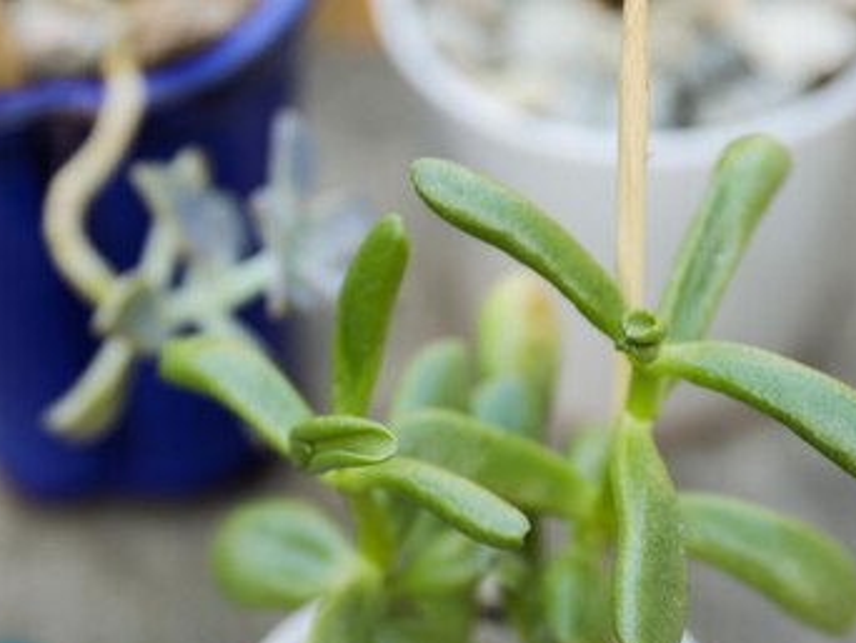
**Is the plant stem near column 96, row 173 farther from the camera than the fleshy green leaf near column 812, row 411, or is it the other way around?**
It would be the plant stem.

**In the real world, how wide is the plant stem near column 96, row 173?**
I'd estimate 8 millimeters.

**Distance, the plant stem near column 96, row 173 to the fleshy green leaf near column 812, row 411?**
About 163 millimeters apart.

